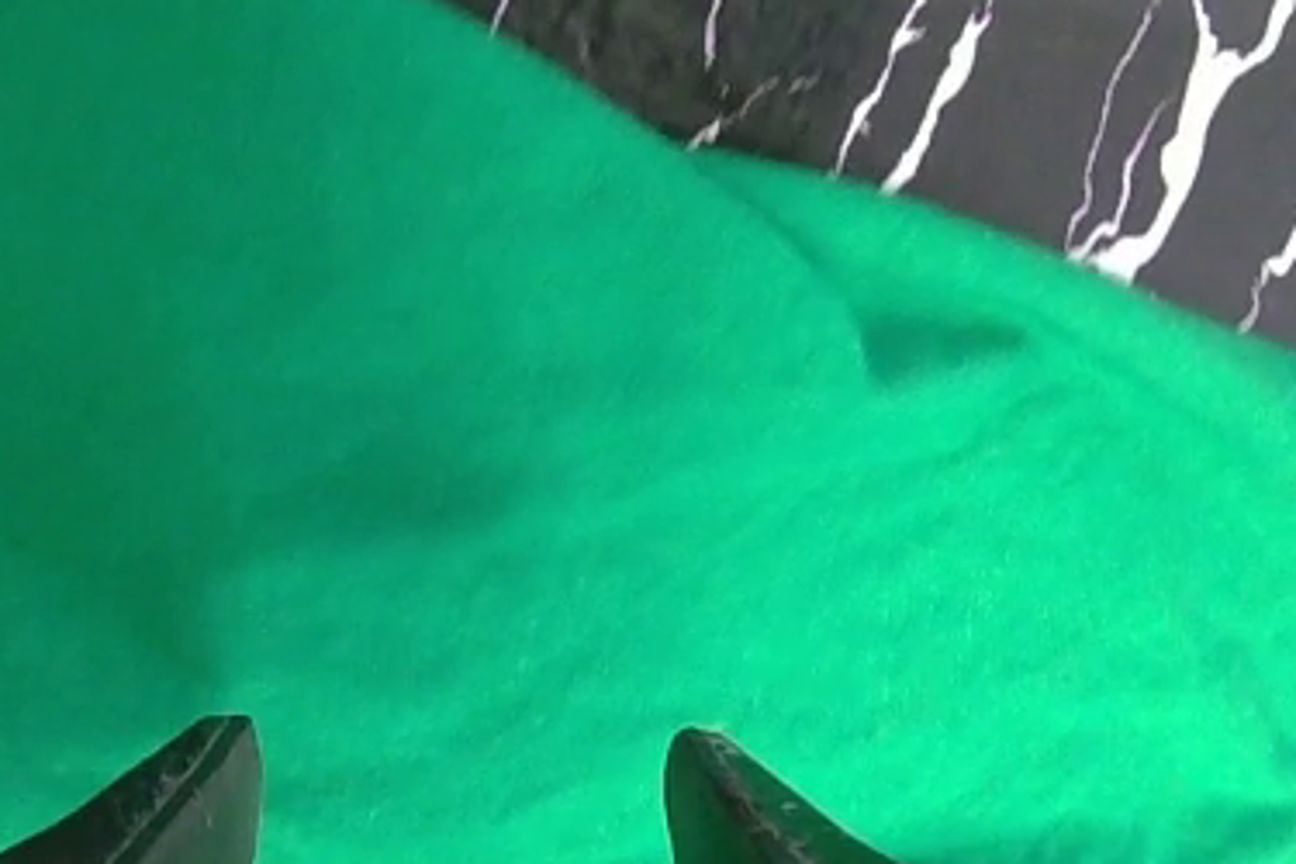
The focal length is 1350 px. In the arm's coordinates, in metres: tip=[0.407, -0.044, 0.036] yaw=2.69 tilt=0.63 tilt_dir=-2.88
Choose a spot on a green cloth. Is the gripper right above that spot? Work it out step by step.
Green cloth: pixel (122, 333)
Spot straight below the gripper: (376, 675)
Error right in the picture: about -0.027 m
Error up in the picture: about 0.046 m
Picture right, in the arm's axes = (cos(yaw), sin(yaw)) = (cos(2.69), sin(2.69)) = (-0.900, 0.436)
Picture up, in the arm's axes = (-sin(yaw), cos(yaw)) = (-0.436, -0.900)
Move = error right * picture right + error up * picture up = -0.027 * (-0.900, 0.436) + 0.046 * (-0.436, -0.900) = (0.004, -0.053) m
Target = tip + move = (0.407, -0.044) + (0.004, -0.053) = (0.411, -0.097) m
Length of the move = sqrt(0.004^2 + (-0.053)^2) = 0.053 m
Lined up (within 0.02 m)? 0.053 >= 0.02, so no
